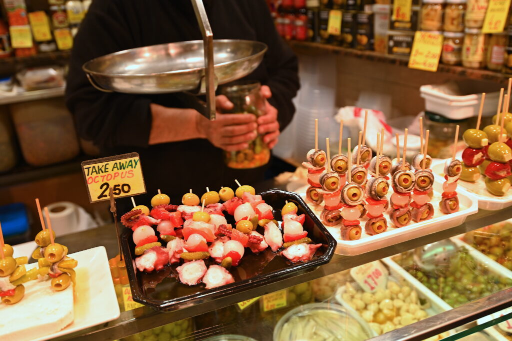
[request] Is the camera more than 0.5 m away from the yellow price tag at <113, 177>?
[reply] Yes.
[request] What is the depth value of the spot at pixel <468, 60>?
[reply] 1.53 m.
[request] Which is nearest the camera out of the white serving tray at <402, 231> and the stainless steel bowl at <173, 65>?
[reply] The white serving tray.
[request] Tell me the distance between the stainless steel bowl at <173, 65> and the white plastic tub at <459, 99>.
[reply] 0.69 m.
